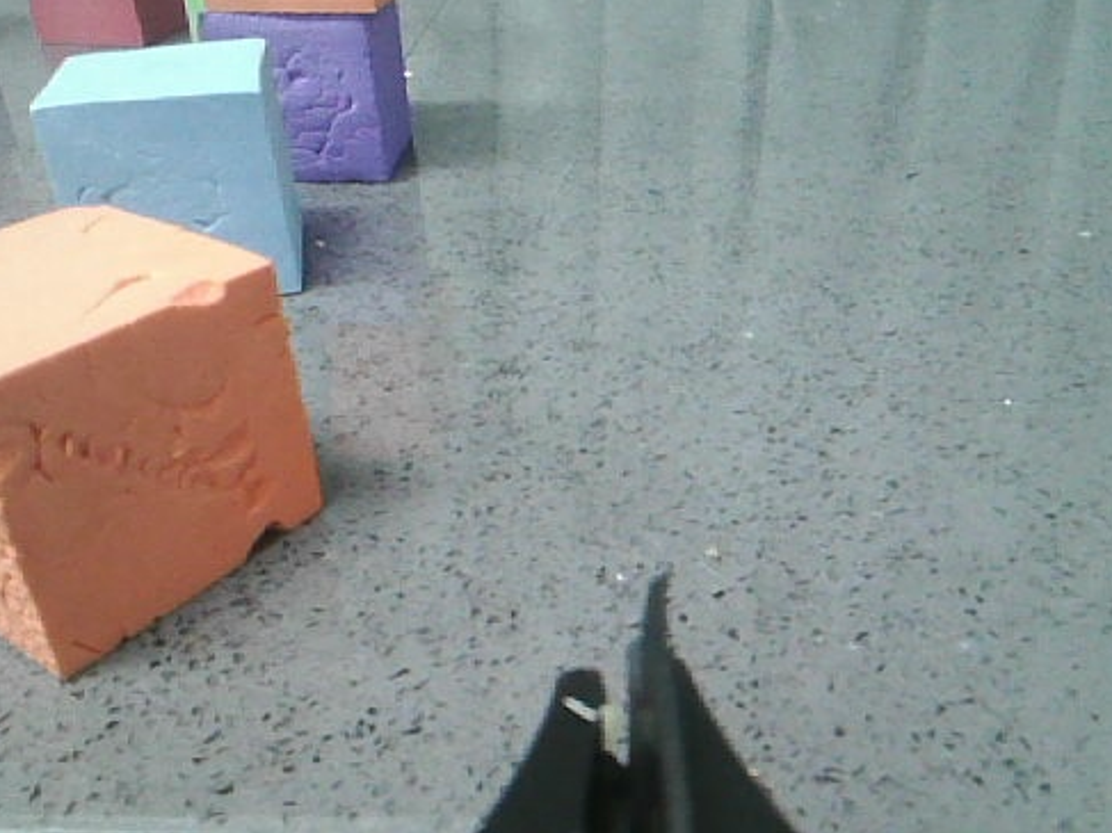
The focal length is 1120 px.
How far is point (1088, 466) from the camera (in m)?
0.25
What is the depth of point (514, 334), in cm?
31.4
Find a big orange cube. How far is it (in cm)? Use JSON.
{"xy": [97, 437], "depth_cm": 19.3}
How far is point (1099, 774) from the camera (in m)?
0.18
